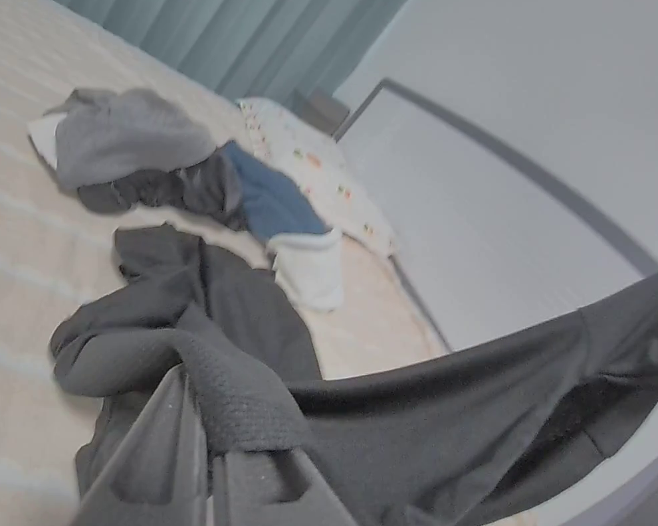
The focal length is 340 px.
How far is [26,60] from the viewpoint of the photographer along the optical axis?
0.362 meters

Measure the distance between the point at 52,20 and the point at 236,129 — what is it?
0.618 m

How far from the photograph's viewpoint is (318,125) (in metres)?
1.461

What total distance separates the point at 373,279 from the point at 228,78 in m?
1.171

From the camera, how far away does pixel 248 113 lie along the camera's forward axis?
1096mm

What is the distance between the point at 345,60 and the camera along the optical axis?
155.5 cm

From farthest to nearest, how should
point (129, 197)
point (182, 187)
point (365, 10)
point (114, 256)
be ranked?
point (365, 10)
point (182, 187)
point (129, 197)
point (114, 256)

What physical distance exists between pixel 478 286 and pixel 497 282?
0.046 metres

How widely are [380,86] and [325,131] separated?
304mm

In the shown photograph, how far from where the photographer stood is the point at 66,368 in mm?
182

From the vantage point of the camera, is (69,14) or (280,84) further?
(280,84)

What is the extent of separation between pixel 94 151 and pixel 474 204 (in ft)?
2.860

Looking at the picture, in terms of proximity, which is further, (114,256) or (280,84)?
(280,84)

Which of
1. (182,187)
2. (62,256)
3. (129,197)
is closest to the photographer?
(62,256)

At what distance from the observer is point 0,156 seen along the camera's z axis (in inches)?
9.29

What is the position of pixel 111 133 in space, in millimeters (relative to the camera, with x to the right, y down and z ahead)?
(-219, -131, 288)

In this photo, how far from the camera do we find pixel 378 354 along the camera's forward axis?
599 millimetres

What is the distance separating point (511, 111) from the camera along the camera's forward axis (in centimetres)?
90.8

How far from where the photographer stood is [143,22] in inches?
41.11

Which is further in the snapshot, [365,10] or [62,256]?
[365,10]

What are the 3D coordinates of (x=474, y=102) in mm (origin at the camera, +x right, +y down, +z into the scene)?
(474, -460, 1007)

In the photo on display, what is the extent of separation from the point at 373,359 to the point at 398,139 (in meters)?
0.840

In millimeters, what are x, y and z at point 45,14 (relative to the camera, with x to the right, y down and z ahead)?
(-720, -662, 548)
